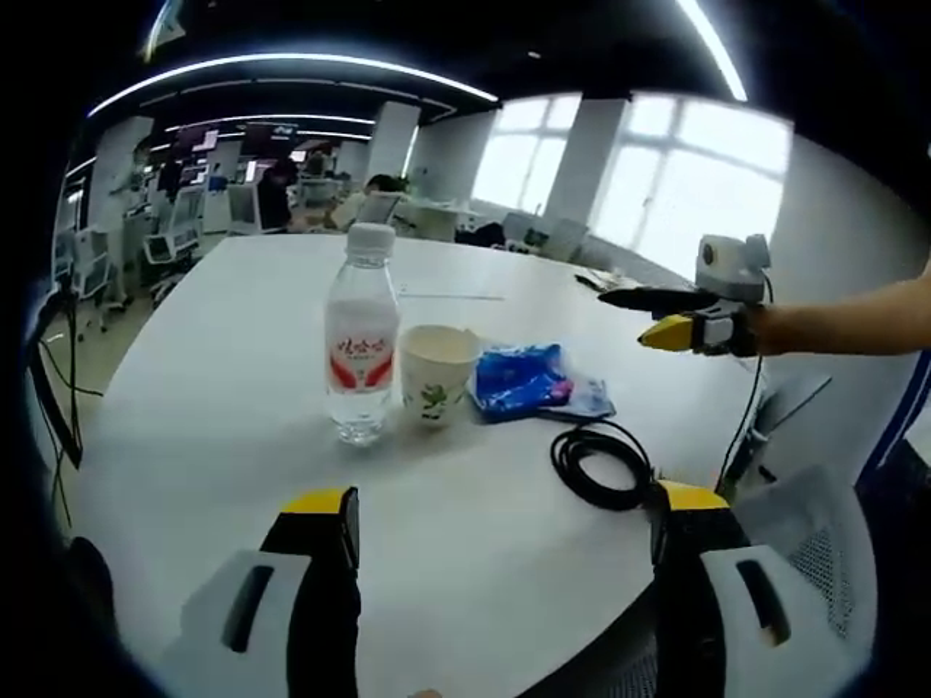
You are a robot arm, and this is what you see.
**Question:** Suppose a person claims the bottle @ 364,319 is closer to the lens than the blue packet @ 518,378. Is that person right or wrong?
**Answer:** Right.

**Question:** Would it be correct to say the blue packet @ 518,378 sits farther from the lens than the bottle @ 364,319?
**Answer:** Yes.

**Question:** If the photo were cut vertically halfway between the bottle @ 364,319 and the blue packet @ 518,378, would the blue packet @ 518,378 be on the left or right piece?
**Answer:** Right.

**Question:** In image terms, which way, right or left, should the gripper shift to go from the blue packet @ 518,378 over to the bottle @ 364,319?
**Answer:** Left.

